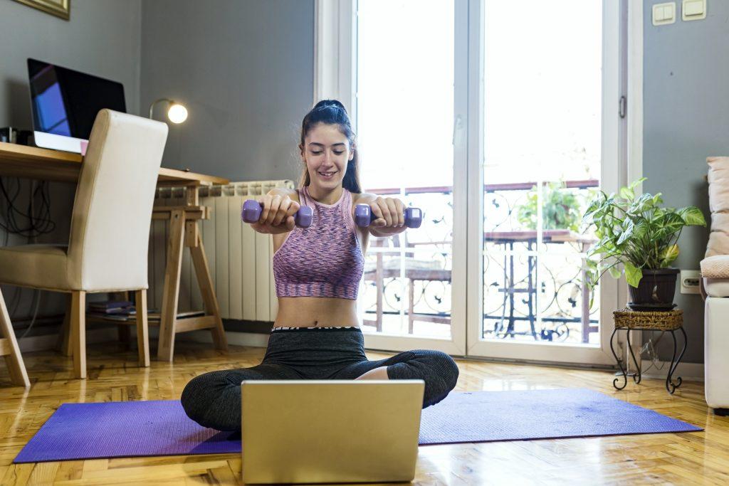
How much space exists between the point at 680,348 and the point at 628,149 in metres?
0.78

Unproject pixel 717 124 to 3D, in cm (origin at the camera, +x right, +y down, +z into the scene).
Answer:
(131, -44, 244)

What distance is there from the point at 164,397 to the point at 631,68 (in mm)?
2088

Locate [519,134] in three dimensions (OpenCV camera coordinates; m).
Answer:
(0.67, -0.47, 2.86)

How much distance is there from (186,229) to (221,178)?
362 mm

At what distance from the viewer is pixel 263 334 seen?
3.17 m

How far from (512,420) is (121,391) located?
1.23m

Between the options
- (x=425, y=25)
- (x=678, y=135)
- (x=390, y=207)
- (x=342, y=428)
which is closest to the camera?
(x=342, y=428)

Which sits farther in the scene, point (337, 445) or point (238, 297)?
point (238, 297)

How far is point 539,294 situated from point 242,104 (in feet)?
5.60

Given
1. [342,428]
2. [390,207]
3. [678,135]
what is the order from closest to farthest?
[342,428] → [390,207] → [678,135]

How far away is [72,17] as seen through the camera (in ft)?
10.6

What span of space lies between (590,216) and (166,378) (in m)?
1.64

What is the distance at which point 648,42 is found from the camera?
2.53 meters

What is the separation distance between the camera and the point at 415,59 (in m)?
3.00

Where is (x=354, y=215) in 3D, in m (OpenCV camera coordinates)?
(-0.02, -0.06, 1.35)

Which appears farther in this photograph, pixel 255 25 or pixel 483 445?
pixel 255 25

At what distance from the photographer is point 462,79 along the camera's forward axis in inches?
113

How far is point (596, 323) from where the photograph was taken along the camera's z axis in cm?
277

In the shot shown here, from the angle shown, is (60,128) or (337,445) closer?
(337,445)

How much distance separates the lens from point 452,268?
289 cm

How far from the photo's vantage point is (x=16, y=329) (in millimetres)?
2922

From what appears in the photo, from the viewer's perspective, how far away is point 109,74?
135 inches
